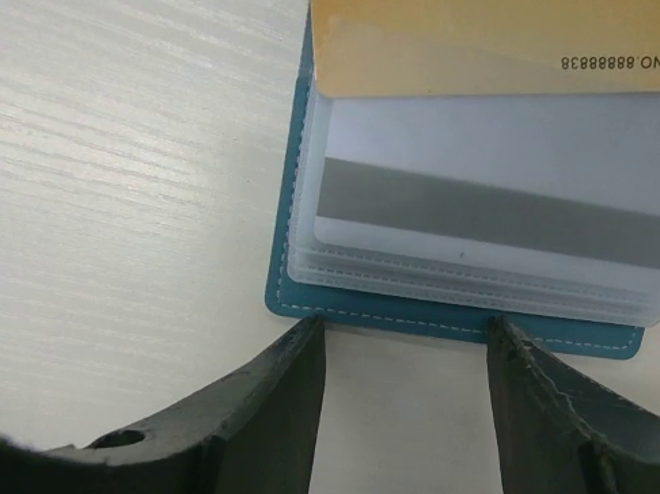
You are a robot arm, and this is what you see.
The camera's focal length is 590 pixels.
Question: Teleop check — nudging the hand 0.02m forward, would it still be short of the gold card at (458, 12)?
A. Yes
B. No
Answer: A

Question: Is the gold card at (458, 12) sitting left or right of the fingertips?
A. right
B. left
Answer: A

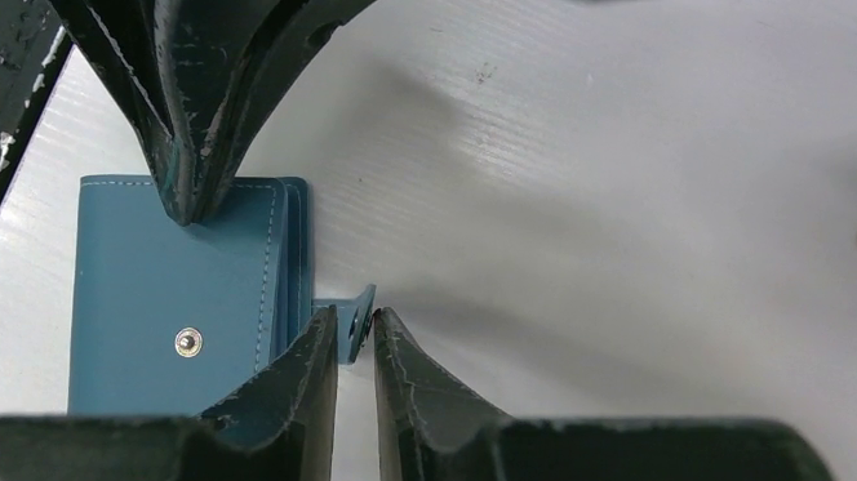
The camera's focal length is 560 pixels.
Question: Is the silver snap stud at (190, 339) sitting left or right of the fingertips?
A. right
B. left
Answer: B

